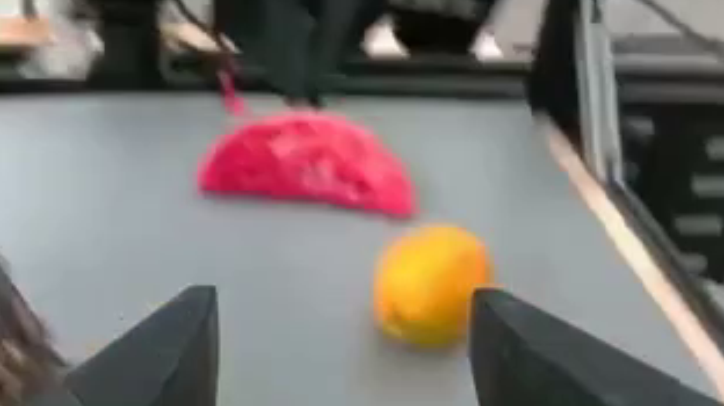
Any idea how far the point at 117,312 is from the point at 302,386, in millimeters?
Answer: Somewhere around 112 mm.
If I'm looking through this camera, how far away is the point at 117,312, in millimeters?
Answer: Maybe 401 mm.
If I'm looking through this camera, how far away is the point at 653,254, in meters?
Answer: 0.511 m, roughly.
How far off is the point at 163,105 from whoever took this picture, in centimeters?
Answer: The depth is 59.4 cm.
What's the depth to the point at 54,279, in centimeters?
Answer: 41.5 cm, roughly.
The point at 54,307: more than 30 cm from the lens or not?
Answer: yes
